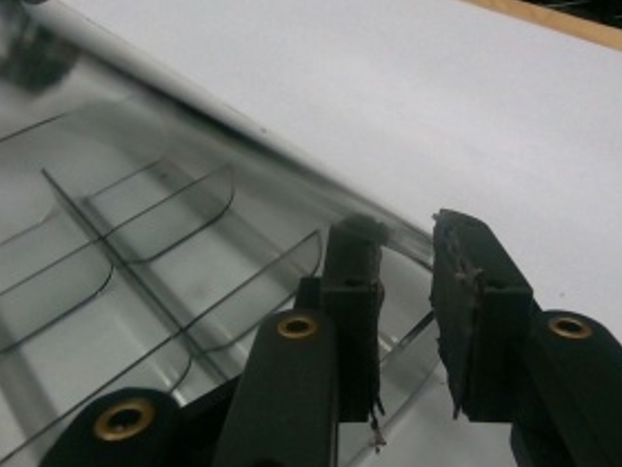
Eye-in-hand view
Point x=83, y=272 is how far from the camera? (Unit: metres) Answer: 0.211 metres
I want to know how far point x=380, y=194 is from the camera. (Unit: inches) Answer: 9.0 inches
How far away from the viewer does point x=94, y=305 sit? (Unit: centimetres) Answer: 19.8 centimetres
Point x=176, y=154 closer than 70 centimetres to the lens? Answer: Yes
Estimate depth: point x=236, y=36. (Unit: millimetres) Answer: 358 millimetres
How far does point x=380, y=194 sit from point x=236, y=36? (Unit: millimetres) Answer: 200 millimetres
